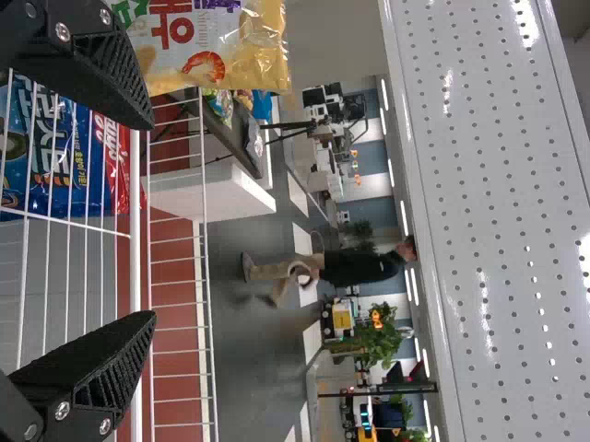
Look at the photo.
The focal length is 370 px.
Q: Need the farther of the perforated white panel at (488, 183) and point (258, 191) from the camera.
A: point (258, 191)
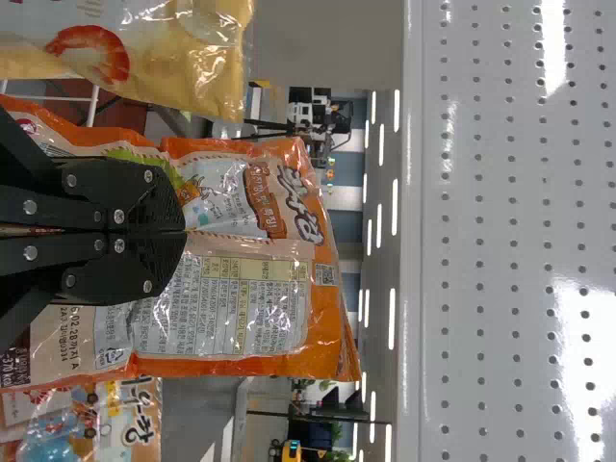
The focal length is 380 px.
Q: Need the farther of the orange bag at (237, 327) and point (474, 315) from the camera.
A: point (474, 315)
